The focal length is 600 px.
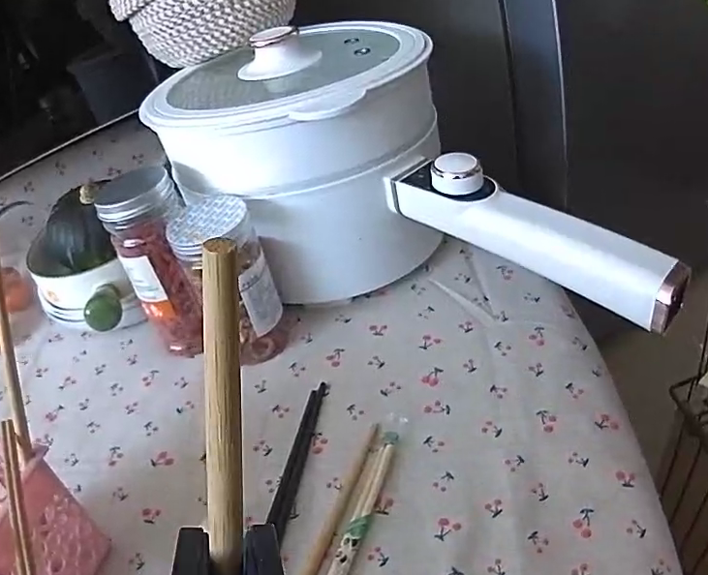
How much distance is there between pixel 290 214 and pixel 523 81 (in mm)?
314

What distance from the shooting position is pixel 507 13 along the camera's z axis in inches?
21.14

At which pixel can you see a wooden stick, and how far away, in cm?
[222, 390], 10.9 cm

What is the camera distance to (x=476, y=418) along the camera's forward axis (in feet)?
1.22

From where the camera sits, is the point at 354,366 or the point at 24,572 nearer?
the point at 24,572

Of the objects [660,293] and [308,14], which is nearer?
[660,293]

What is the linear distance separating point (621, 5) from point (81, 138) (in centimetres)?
60.6

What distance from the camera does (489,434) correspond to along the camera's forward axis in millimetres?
361

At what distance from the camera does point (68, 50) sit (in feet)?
1.86

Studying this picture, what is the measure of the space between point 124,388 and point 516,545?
1.044 feet

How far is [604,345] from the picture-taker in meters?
0.80

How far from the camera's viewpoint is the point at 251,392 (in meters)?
0.42

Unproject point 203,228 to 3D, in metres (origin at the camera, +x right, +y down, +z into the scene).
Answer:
(-0.098, -0.040, 0.386)

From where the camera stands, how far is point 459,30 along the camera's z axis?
1.992ft

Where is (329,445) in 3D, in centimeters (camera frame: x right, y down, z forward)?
(-1.4, 10.1, 37.4)

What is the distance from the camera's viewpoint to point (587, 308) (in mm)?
746

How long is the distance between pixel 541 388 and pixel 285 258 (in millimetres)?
203

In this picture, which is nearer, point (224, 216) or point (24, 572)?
point (24, 572)
